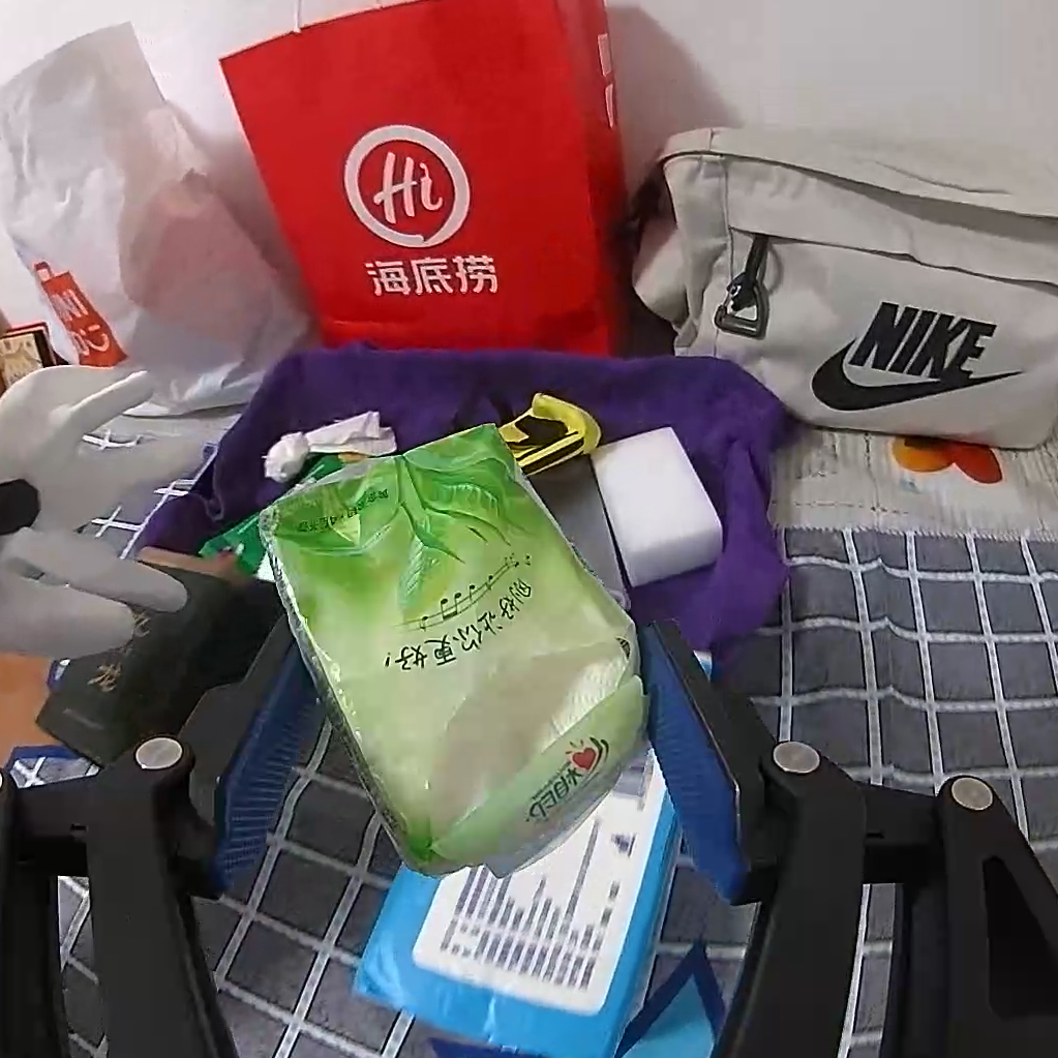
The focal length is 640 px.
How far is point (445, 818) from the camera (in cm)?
8.4
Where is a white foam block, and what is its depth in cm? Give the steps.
Location: (669, 531)
Endpoints: (609, 519), (704, 490)
Apparent size = sqrt((704 - 609)^2 + (519 - 490)^2) = 99 px
Actual size ≈ 5.0 cm
Depth = focal length * actual size / apparent size = 640 * 5.0 / 99 = 32.3 cm
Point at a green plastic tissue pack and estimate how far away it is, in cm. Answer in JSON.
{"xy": [467, 652], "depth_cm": 10.0}
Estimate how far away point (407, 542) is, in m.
0.112
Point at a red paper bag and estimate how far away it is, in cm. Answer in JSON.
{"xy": [440, 143], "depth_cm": 34.1}
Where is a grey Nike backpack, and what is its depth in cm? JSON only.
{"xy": [910, 288], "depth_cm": 28.9}
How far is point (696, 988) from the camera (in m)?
0.171
